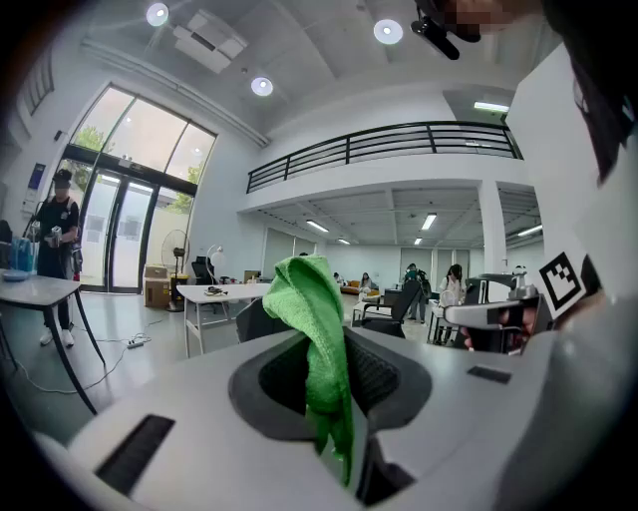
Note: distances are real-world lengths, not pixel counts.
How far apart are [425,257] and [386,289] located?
254.1cm

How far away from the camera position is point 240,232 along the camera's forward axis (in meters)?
4.069

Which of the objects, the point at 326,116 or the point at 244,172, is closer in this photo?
the point at 326,116

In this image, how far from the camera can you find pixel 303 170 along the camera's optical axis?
3074mm

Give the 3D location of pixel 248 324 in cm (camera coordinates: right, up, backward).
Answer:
(-46.1, -44.6, -85.1)

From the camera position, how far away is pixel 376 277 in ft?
19.427

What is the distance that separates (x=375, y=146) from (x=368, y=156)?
0.824ft

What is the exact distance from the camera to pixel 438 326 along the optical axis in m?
1.887

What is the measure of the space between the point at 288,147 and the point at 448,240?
644.8 cm

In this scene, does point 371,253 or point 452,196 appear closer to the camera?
point 452,196

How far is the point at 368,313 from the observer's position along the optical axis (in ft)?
6.795

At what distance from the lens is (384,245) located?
5940mm

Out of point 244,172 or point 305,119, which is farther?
point 244,172

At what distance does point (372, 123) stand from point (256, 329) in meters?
3.905

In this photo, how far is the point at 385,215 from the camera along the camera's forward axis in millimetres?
4033

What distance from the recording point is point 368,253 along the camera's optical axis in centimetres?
618.3

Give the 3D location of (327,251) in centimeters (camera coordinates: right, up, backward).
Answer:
(26.3, 15.9, -667.1)

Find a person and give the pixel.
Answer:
(56, 250)

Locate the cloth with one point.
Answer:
(317, 328)
